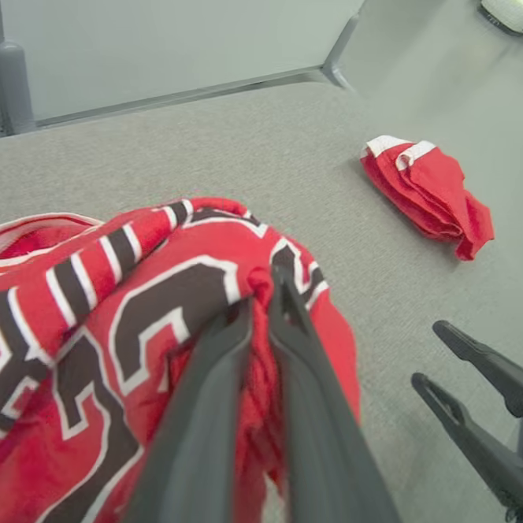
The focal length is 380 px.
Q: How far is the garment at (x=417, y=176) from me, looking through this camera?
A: About 40.9 cm.
